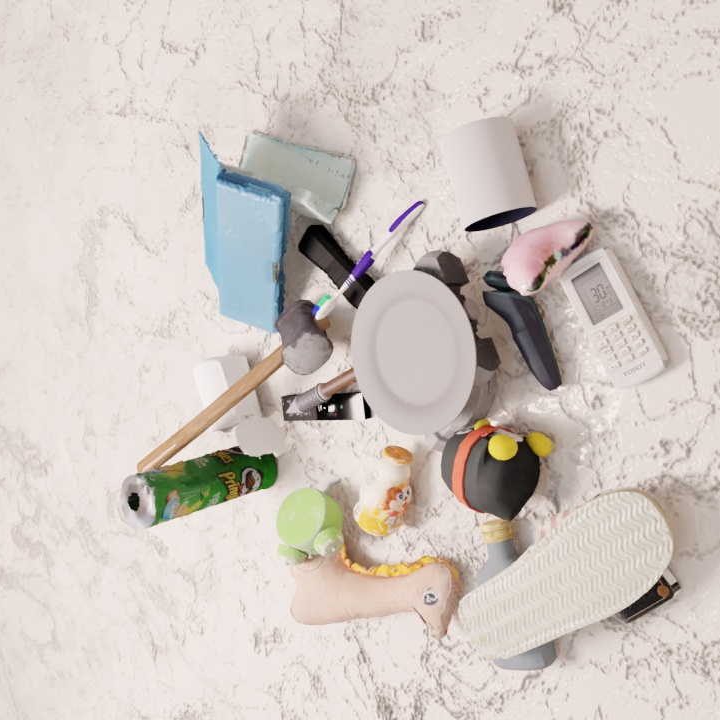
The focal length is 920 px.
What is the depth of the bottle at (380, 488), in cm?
110.8
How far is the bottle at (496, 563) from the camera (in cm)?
101.9
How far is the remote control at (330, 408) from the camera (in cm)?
119.5
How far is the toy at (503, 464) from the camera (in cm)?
99.4
